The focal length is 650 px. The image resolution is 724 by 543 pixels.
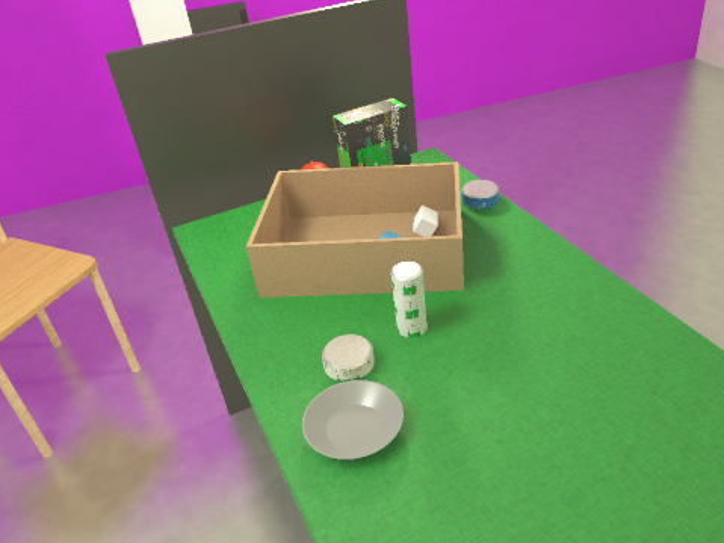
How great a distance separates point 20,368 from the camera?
94.59 inches

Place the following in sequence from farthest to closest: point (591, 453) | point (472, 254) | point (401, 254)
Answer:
point (472, 254) > point (401, 254) > point (591, 453)

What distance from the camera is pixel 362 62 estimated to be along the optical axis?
5.500 ft

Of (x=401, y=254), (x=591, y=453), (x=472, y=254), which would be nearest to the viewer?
(x=591, y=453)

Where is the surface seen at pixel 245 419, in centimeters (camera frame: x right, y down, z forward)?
(-36.0, 46.1, 206.8)

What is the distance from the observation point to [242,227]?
1.518 meters

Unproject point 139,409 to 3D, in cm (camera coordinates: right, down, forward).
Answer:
(-71.3, 44.3, 216.4)

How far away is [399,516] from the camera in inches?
34.09

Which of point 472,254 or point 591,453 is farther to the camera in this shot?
point 472,254

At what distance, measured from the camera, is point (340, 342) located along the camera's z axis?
43.53 inches

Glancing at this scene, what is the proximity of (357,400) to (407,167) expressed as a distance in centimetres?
58.5

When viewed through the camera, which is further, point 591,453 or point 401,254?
point 401,254

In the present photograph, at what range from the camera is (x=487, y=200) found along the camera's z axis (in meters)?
1.447

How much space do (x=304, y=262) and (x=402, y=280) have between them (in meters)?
0.242

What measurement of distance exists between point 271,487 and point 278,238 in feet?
2.645

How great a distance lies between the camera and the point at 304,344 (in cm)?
116.7

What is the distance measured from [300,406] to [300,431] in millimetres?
53

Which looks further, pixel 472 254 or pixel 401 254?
pixel 472 254

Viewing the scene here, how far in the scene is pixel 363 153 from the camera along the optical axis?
1485mm

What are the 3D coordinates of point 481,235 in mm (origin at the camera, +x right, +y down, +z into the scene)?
(256, -78, 1380)

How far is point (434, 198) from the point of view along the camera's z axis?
4.775 feet

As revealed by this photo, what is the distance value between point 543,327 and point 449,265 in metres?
0.206

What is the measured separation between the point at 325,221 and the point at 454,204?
29.5 cm
